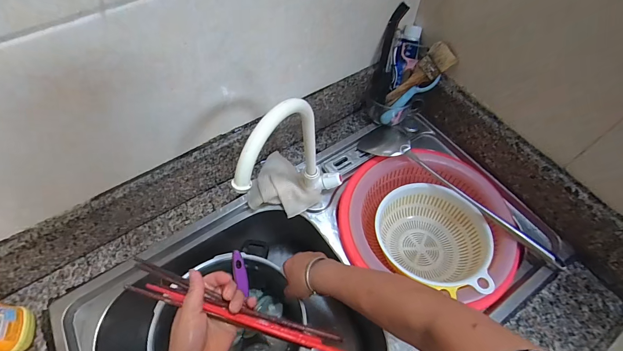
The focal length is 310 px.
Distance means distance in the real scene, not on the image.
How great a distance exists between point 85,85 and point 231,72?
19.2cm

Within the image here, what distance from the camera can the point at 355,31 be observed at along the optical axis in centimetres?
59.1

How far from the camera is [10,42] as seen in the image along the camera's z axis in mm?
313

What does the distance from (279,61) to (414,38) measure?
311 millimetres

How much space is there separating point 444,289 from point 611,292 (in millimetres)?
281

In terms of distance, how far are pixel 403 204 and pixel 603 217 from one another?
0.31 meters

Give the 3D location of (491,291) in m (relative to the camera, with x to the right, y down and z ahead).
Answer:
(0.286, 0.184, 0.498)

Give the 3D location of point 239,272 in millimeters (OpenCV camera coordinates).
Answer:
(-138, 185, 597)

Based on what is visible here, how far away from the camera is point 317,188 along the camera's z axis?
59.9 centimetres

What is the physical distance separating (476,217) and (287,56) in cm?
46.0

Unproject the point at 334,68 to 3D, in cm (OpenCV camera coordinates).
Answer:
(4.6, -21.2, 62.3)

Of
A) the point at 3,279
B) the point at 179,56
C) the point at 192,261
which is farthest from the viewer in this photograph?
the point at 192,261

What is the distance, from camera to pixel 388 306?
37.2 cm

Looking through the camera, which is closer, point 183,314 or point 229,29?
point 183,314

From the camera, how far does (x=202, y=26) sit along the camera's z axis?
408 mm

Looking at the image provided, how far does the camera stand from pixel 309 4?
486 mm

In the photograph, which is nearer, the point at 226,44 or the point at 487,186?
the point at 226,44

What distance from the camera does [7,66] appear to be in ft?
1.07

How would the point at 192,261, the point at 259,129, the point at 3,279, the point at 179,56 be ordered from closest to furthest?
the point at 259,129
the point at 179,56
the point at 3,279
the point at 192,261

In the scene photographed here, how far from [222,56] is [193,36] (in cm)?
5.3

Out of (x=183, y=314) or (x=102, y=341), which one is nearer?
(x=183, y=314)

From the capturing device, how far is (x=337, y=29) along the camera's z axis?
0.56m

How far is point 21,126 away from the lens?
380 mm
